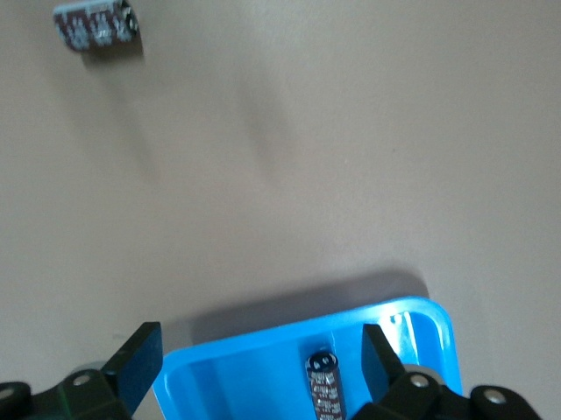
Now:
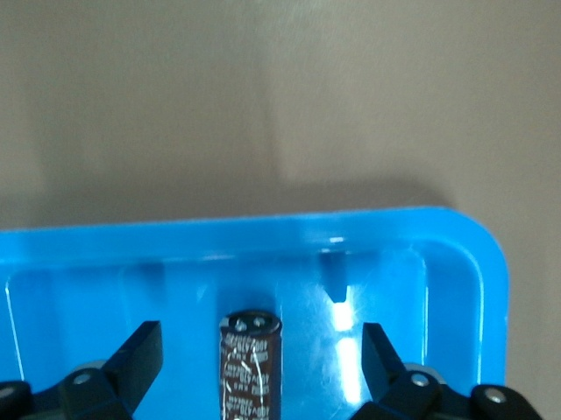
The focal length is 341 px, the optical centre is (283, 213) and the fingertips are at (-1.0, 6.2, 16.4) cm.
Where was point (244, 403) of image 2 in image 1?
[326, 403]
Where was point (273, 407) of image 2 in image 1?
[341, 402]
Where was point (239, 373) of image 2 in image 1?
[321, 389]
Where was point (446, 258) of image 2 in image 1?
[419, 319]
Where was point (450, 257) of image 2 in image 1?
[421, 319]
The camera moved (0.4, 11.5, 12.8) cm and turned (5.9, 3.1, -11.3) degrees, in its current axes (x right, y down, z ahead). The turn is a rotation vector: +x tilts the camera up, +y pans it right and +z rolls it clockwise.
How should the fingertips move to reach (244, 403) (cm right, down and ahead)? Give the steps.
Same point in image 1: (326, 403)
Lens distortion: small
With the camera's turn undone = (326, 403) rotated by (-5.9, -3.1, 11.3) degrees = (266, 455)
Shift in y = 455 - 403 = 52 px
Pixels from centre = 455 - 213 = 242 px
Depth = (focal length × move down - pixels from centre × move ahead) / shift = (341 × 11.5 - 242 × 12.8) / 52 = (3921.5 - 3097.6) / 52 = 823.9 / 52 = 15.8 cm
Right of the camera = (x - centre x) × depth / focal length = (244 - 283) × 15.8 / 341 = -1.8 cm
Down from the camera = (y - centre y) × depth / focal length = (403 - 213) × 15.8 / 341 = 8.8 cm
Offset = (right, down, depth) - fingertips = (-1.8, 8.8, 15.8) - (-1.0, 6.2, 16.4) = (-0.8, 2.6, -0.6) cm
Would closing now pinch that exact spot? no
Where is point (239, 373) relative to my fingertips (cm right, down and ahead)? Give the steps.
Same point in image 1: (321, 389)
Lens distortion: small
With the camera's turn undone = (321, 389) rotated by (-5.9, -3.1, 11.3) degrees = (263, 438)
Shift in y = 438 - 373 = 65 px
Pixels from centre = 438 - 213 = 225 px
Depth = (focal length × move down - pixels from centre × move ahead) / shift = (341 × 11.5 - 225 × 12.8) / 65 = (3921.5 - 2880) / 65 = 1041.5 / 65 = 16.0 cm
Right of the camera = (x - centre x) × depth / focal length = (239 - 283) × 16.0 / 341 = -2.1 cm
Down from the camera = (y - centre y) × depth / focal length = (373 - 213) × 16.0 / 341 = 7.5 cm
Offset = (right, down, depth) - fingertips = (-2.1, 7.5, 16.0) - (-1.0, 6.2, 16.4) = (-1.1, 1.3, -0.4) cm
Would closing now pinch that exact spot? maybe
